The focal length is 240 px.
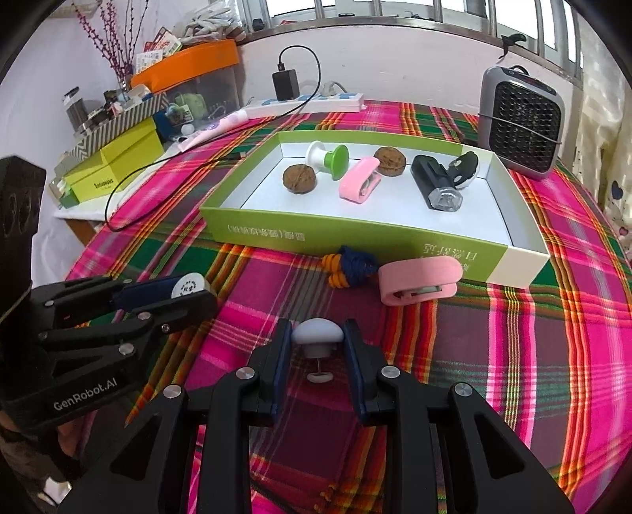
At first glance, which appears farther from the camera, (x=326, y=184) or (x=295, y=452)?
(x=326, y=184)

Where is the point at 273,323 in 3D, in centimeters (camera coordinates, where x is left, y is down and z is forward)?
(2.3, 3.4, 13.6)

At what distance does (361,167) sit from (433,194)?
0.063 meters

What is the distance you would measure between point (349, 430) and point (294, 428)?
2.6 centimetres

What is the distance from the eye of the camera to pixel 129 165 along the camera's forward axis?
1.094ft

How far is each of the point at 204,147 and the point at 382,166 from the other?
1.041 feet

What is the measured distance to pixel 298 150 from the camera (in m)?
0.253

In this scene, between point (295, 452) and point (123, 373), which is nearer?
point (123, 373)

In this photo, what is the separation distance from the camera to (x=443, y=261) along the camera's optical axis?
118 millimetres

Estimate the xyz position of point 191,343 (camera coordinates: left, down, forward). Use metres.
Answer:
(0.077, 0.049, 0.133)

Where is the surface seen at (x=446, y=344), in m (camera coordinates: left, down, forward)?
(-0.071, 0.043, 0.112)

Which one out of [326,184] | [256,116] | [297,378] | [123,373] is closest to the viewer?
[123,373]

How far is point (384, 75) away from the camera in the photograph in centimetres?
42.0

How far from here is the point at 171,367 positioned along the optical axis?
123 mm

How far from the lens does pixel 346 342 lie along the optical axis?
10.3 centimetres

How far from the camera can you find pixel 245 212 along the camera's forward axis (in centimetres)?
14.6

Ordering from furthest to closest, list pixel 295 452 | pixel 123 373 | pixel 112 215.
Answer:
1. pixel 112 215
2. pixel 295 452
3. pixel 123 373

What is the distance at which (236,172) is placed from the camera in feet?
0.629

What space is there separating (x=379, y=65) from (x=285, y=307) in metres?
0.577

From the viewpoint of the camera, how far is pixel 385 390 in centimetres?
7.2

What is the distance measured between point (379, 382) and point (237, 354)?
84mm

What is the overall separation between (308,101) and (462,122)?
293 millimetres

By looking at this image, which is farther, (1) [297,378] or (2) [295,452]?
(1) [297,378]
